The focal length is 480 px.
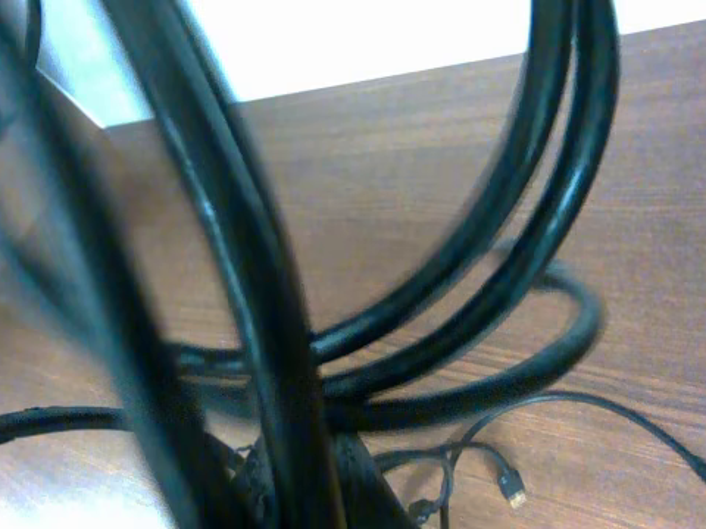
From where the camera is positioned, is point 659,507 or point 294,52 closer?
point 659,507

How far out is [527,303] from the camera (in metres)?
0.42

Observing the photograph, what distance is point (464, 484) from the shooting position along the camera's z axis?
0.36 m

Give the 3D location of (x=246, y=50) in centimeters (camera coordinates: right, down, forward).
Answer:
(-16.5, -33.0, 72.3)

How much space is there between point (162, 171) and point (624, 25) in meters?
0.70

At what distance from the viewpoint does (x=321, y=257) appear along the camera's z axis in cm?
54.8

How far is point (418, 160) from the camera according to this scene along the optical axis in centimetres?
57.0

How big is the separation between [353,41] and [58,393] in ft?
2.04

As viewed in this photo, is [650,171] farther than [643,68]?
No

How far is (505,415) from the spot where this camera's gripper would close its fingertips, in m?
0.32

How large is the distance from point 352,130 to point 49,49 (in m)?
0.65

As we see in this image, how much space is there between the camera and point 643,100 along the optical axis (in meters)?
0.49

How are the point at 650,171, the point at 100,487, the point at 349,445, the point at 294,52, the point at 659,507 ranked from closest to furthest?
the point at 349,445 < the point at 659,507 < the point at 650,171 < the point at 100,487 < the point at 294,52

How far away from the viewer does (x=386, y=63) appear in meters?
0.67

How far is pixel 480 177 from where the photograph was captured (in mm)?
519

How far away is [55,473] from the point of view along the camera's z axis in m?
0.53

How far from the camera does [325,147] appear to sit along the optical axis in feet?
2.16

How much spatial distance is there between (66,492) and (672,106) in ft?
2.44

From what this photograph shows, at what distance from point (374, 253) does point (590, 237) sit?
205 millimetres

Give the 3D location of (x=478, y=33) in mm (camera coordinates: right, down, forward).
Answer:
(153, -285, 595)

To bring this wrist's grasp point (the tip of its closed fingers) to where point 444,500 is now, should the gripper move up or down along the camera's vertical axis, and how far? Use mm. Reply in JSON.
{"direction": "down", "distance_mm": 142}

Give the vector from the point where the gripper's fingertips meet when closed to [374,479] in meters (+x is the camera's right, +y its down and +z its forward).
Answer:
(0.010, -0.005, -0.028)

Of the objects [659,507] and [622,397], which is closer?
[659,507]

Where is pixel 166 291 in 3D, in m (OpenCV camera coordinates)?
(-0.252, 0.037, 0.630)

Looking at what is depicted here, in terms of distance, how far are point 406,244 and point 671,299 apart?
23.2cm

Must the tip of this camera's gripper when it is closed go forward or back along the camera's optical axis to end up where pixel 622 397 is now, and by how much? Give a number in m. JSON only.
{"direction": "forward", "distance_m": 0.260}

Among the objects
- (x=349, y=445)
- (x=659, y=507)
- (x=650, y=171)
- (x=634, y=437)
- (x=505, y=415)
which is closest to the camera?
(x=349, y=445)
